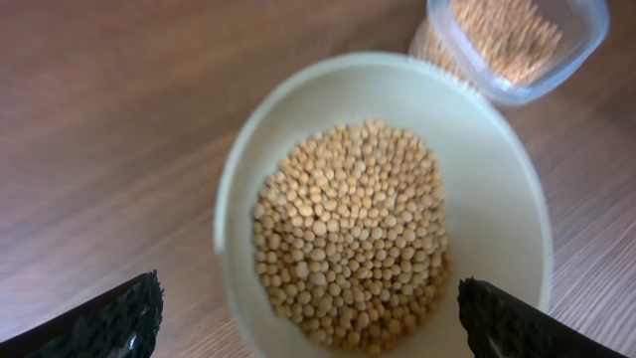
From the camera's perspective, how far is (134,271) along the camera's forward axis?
8.07 inches

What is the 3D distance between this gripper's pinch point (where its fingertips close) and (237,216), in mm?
91

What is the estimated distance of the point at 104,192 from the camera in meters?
0.210

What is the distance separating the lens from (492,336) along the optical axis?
83mm

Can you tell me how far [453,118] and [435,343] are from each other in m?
0.126

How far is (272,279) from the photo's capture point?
177mm

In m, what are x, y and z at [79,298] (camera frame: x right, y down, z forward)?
(-0.146, 0.072, 0.194)

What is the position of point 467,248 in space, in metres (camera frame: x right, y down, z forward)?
(0.093, 0.042, 0.200)

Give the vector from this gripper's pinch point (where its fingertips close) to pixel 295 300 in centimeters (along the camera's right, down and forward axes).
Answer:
(-1.2, 3.4, 8.5)

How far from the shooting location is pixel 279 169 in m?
0.194

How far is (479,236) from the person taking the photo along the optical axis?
0.196 m

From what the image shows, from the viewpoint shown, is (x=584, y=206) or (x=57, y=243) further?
(x=584, y=206)

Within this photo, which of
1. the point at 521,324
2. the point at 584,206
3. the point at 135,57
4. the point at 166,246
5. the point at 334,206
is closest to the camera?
the point at 521,324

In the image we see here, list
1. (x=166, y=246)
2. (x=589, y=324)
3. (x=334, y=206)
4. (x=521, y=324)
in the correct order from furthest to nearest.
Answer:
(x=589, y=324) → (x=166, y=246) → (x=334, y=206) → (x=521, y=324)

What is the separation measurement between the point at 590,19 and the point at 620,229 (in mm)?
211

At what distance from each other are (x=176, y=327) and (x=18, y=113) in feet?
0.563

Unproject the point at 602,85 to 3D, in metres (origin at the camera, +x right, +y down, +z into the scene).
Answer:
(0.329, -0.110, 0.370)

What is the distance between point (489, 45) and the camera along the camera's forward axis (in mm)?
301

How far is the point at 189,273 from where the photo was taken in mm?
213

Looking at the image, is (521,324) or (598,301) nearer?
(521,324)

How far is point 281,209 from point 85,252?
128mm

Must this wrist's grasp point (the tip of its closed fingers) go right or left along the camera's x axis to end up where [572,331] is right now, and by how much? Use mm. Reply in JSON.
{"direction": "right", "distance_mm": 53}

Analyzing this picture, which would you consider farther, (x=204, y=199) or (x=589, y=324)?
(x=589, y=324)

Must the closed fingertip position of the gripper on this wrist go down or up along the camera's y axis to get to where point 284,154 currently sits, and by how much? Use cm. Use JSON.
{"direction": "up", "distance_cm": 4.9}

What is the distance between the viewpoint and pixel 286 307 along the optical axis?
17.7cm

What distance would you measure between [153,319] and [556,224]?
35.0cm

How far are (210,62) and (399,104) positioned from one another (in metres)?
0.151
